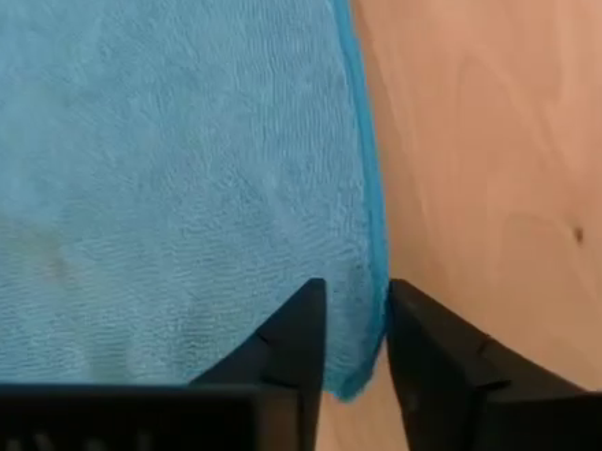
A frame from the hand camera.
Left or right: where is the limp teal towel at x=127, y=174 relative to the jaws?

Left, as far as I can tell.

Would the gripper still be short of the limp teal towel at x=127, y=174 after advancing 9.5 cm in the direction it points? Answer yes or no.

No

